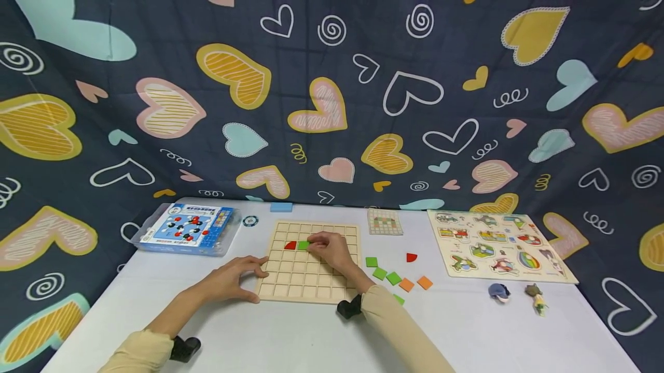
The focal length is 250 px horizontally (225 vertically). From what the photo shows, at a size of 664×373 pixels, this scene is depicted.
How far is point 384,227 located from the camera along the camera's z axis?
657 mm

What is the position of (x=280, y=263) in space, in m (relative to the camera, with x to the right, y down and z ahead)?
(-0.124, 0.192, 0.549)

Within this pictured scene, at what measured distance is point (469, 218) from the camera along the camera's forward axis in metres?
0.694

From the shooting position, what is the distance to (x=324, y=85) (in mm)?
458

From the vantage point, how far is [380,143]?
0.538 meters

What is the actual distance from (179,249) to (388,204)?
525 millimetres

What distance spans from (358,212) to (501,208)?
41.0cm

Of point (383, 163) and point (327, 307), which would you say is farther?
point (383, 163)

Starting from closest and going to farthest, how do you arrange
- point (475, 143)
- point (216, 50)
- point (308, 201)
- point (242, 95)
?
1. point (216, 50)
2. point (242, 95)
3. point (475, 143)
4. point (308, 201)

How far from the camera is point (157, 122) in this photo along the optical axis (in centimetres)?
47.4

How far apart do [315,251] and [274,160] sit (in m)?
0.254

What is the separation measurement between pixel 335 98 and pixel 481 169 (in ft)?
1.280

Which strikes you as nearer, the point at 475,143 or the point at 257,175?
the point at 475,143

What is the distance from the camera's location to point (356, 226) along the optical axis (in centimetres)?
64.5

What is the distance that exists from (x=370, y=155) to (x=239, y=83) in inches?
12.22

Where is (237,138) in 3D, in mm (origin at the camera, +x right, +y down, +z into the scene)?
(-216, -118, 542)

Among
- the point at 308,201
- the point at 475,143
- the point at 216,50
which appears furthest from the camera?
the point at 308,201

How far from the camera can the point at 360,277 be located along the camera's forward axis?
462 millimetres

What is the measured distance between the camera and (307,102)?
483 mm

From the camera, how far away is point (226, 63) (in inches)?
17.11

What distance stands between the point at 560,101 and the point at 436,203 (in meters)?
0.356

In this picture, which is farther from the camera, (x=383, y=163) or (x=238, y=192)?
(x=238, y=192)

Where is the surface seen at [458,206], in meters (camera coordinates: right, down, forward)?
(0.350, 0.063, 0.701)
